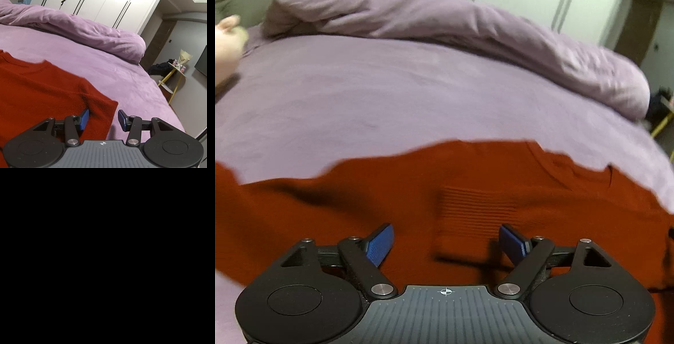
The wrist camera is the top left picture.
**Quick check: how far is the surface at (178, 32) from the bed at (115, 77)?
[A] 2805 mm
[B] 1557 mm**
A

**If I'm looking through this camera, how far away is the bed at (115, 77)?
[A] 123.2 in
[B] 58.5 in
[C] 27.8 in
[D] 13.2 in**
D

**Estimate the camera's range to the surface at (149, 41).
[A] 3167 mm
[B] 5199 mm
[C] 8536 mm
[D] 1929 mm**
A

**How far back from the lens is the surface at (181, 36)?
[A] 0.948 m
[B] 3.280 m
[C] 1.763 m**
C

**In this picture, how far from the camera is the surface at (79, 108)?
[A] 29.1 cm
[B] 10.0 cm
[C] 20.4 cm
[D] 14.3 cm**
D

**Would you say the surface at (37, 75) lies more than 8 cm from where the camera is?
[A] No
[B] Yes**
B

